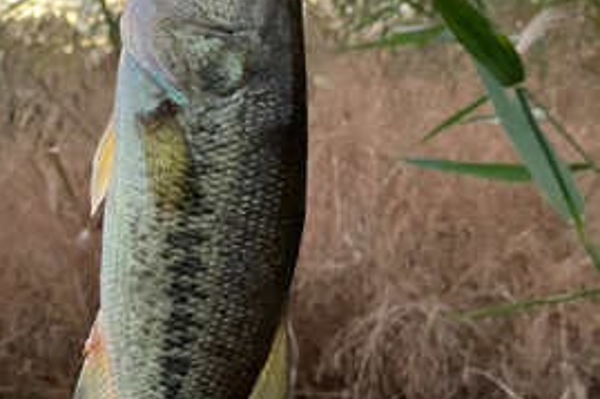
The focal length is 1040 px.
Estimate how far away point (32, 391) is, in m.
0.66
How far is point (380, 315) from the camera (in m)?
0.59
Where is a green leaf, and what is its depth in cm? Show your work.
Location: (485, 170)
Edges: (400, 159), (589, 168)
Apparent span = sqrt((589 - 400)^2 + (168 - 159)^2) = 189 px
True span: about 8.8 cm
Distance from the camera = focal length * true span / apparent span = 1040 * 8.8 / 189 = 48.4 cm
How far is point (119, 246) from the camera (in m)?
0.37
